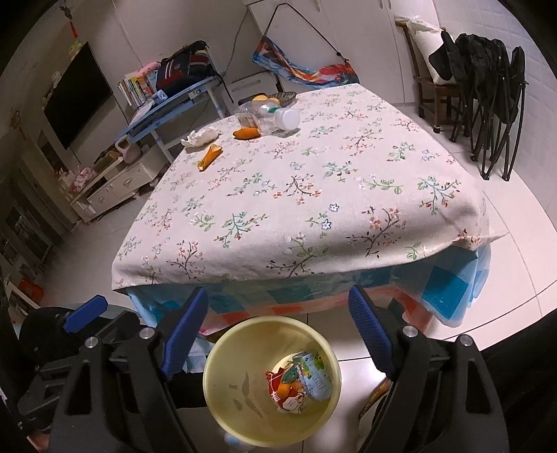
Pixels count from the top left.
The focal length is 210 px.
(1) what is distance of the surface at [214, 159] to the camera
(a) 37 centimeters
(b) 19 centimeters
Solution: a
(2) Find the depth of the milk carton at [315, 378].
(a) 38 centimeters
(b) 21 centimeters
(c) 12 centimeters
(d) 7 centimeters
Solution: a
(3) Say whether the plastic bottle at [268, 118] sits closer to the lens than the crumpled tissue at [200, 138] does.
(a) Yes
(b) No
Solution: a
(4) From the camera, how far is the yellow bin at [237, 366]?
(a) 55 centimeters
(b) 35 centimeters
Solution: b
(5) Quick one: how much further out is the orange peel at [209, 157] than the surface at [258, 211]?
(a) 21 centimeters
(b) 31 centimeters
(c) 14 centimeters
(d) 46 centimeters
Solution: c
